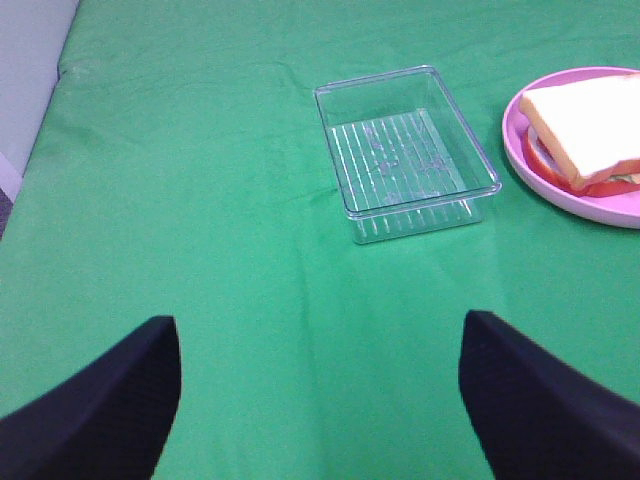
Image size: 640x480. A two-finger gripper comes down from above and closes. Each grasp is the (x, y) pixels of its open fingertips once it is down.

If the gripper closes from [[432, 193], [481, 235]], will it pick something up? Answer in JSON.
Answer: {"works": true}

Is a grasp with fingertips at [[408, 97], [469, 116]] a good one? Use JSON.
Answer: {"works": false, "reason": "finger_hits_object"}

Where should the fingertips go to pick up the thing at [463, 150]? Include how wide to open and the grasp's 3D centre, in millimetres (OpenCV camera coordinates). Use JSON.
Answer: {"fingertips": [[417, 123], [457, 90]], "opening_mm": 71, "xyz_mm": [129, -120, 534]}

